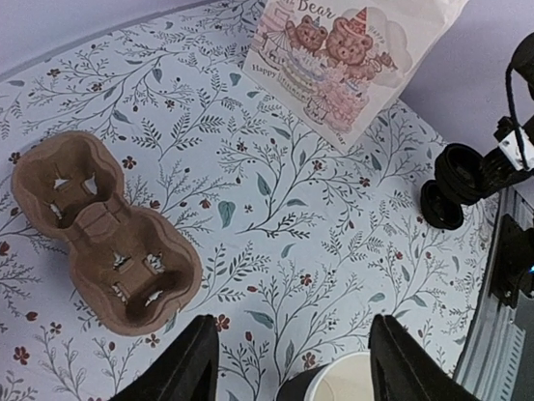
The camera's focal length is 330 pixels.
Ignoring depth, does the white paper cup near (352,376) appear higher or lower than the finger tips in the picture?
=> lower
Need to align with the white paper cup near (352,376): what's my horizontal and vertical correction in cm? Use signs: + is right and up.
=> [+5.1, -18.8]
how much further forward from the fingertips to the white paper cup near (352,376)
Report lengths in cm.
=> 8.0
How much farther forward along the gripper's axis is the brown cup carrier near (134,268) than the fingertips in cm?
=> 14.6
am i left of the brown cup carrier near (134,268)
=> nope
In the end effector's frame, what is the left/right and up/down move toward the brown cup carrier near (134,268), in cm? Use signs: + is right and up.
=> [-15.2, -12.2]
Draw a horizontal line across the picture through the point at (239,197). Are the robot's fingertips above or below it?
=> below
